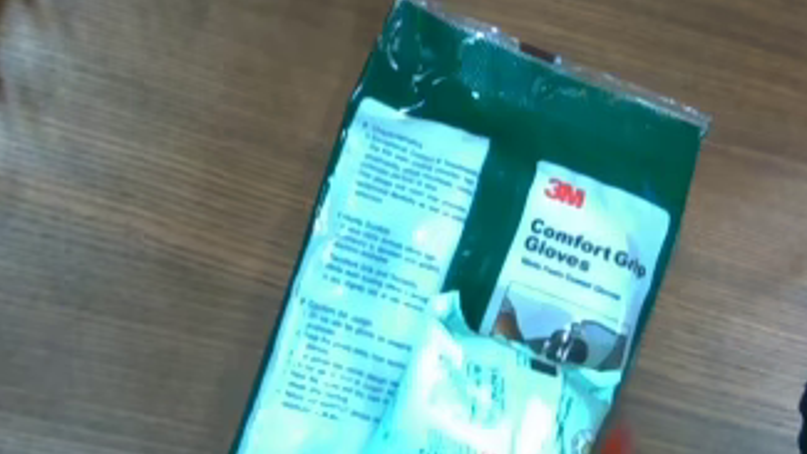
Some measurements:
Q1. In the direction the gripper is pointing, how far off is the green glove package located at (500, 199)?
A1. 18.7 cm.

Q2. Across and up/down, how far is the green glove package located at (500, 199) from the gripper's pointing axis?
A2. Right by 4.3 cm, down by 8.6 cm.

